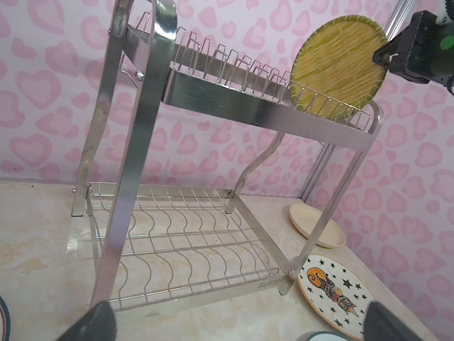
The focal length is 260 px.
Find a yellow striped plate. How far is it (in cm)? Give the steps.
Location: (338, 66)
Edge pixels: (299, 50), (382, 81)
Apparent span = sqrt((382 - 299)^2 + (81 - 50)^2) = 89 px
True span ≈ 16.5 cm
Distance from the camera = focal length * true span / apparent span = 260 * 16.5 / 89 = 48.2 cm
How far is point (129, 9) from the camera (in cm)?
35.2
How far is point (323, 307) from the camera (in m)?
0.568
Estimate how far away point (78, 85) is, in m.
0.557
